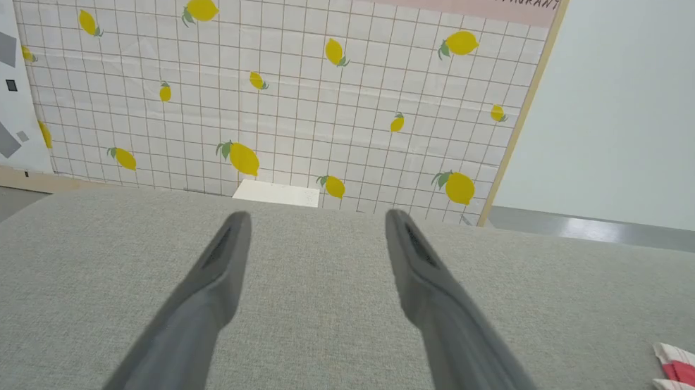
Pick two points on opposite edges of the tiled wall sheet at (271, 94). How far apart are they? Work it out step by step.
Physical size ≈ 122.0 cm
Edges: (27, 66), (515, 123)
Size in the image = sqrt((515 - 27)^2 + (123 - 66)^2) = 491 px
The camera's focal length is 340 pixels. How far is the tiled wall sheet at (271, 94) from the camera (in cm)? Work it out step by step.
Distance from the camera = focal length * physical size / size in the image = 340 * 122.0 / 491 = 84.5 cm
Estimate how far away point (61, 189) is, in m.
1.005
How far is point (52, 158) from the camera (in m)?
0.969
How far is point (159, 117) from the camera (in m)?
0.886
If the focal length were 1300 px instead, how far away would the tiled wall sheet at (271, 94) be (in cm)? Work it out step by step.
Distance from the camera = focal length * physical size / size in the image = 1300 * 122.0 / 491 = 323.0 cm
